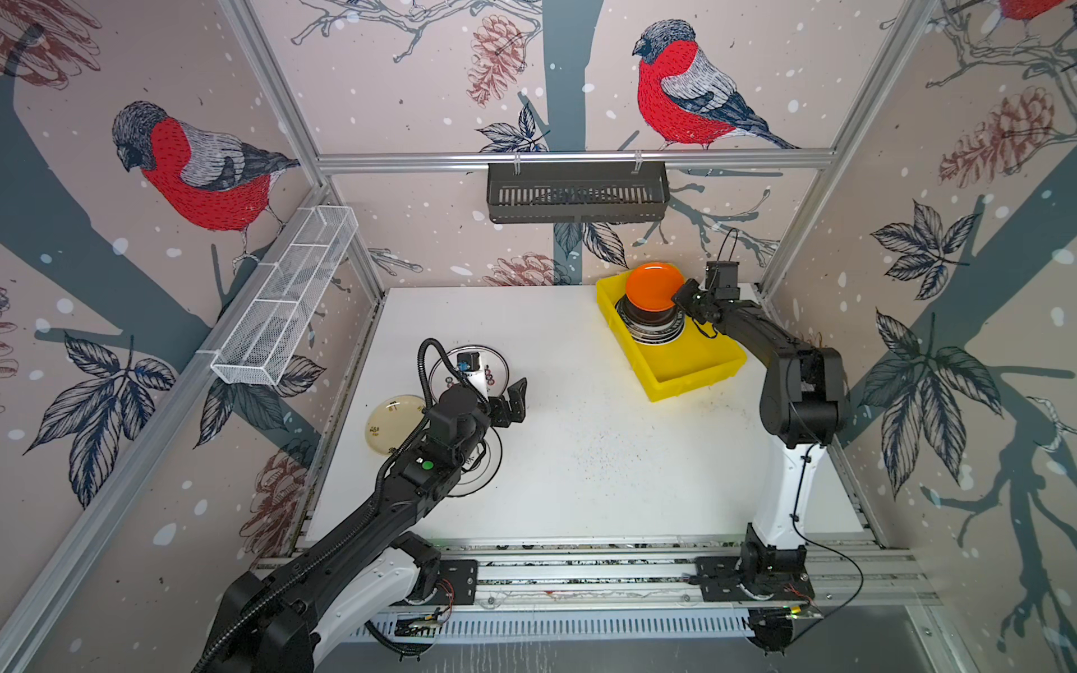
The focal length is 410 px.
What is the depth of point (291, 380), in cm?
89.5
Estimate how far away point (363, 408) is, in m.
0.990
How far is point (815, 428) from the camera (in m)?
0.573
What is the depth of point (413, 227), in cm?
112.8
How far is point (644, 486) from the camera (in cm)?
86.4
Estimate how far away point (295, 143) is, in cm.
90.8
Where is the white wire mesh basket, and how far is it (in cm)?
(267, 330), 74.3 cm
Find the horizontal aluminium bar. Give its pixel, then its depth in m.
(828, 161), 0.959 m
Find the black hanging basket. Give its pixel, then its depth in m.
(520, 192), 0.972 m
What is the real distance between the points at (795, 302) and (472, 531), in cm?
102.8
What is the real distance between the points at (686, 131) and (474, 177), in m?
0.521
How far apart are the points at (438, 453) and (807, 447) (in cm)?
53.6
